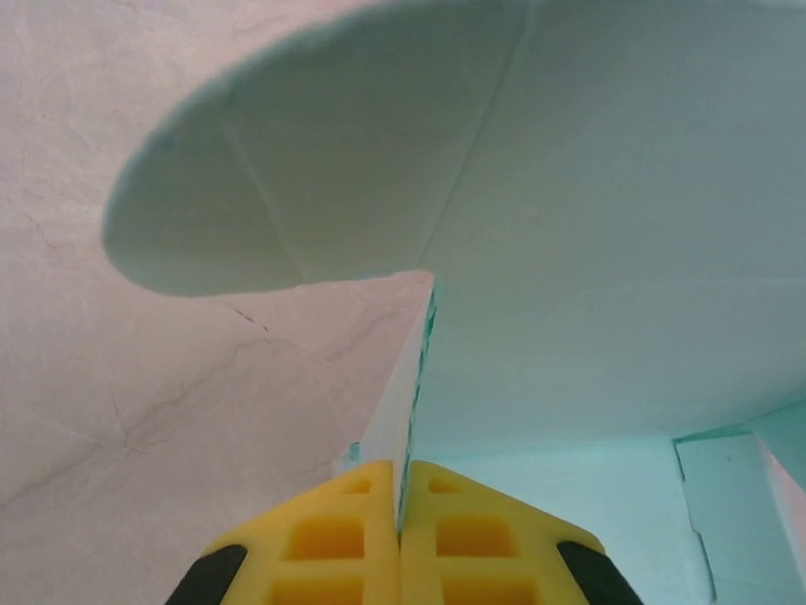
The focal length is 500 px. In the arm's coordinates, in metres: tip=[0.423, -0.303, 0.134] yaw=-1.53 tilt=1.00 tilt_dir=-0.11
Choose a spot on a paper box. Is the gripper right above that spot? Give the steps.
Paper box: pixel (588, 164)
Going straight down, the gripper lands at: (331, 543)
Error right in the picture: about 0.020 m
Error up in the picture: about 0.042 m
Picture right, in the arm's axes = (cos(yaw), sin(yaw)) = (cos(-1.53), sin(-1.53)) = (0.041, -0.999)
Picture up, in the arm's axes = (-sin(yaw), cos(yaw)) = (0.999, 0.041)
Move = error right * picture right + error up * picture up = 0.020 * (0.041, -0.999) + 0.042 * (0.999, 0.041) = (0.043, -0.018) m
Target = tip + move = (0.423, -0.303) + (0.043, -0.018) = (0.466, -0.321) m
Length of the move = sqrt(0.043^2 + (-0.018)^2) = 0.047 m
Lined up (within 0.02 m)? 0.047 >= 0.02, so no
